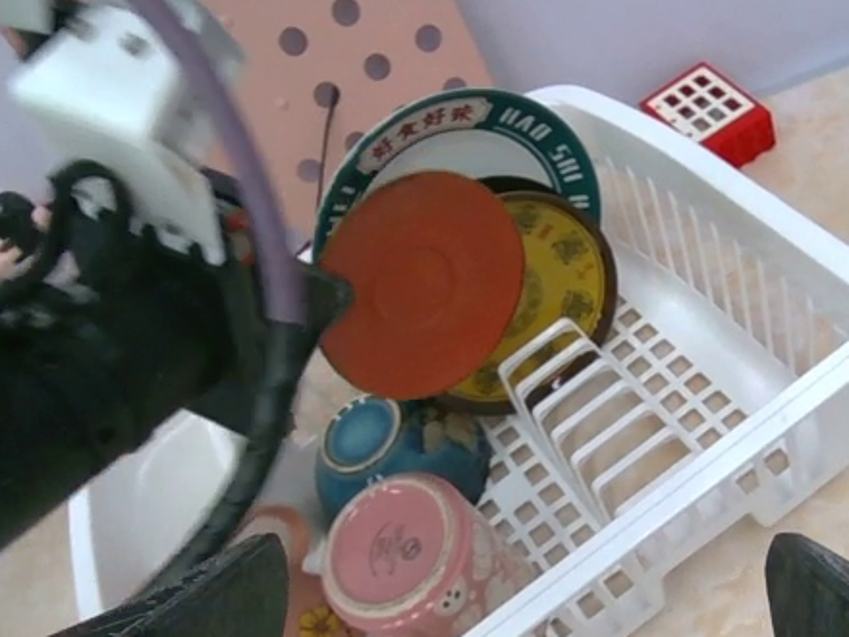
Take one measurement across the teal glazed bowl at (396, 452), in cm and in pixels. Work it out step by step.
True size ≈ 11.4 cm
Opposite edges: (314, 467), (488, 440)
Apparent size = √((488 - 314)² + (467 - 440)²) = 176 px
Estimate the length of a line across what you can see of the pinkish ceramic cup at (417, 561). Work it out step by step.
True size ≈ 8.1 cm
Opposite edges: (350, 624), (474, 510)
Apparent size = √((474 - 350)² + (624 - 510)²) = 168 px
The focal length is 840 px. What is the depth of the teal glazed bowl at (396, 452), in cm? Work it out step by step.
Depth = focal length · true size / apparent size = 840 · 11.4 / 176 = 54.4 cm
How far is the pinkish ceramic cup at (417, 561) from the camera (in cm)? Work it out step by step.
Depth = focal length · true size / apparent size = 840 · 8.1 / 168 = 40.5 cm
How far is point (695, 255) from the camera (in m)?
0.531
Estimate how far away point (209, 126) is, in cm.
24.1
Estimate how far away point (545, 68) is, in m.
0.679
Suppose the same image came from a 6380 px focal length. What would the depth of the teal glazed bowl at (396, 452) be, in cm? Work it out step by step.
Depth = focal length · true size / apparent size = 6380 · 11.4 / 176 = 413.2 cm
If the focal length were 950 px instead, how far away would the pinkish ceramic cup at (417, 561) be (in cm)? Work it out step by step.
Depth = focal length · true size / apparent size = 950 · 8.1 / 168 = 45.8 cm
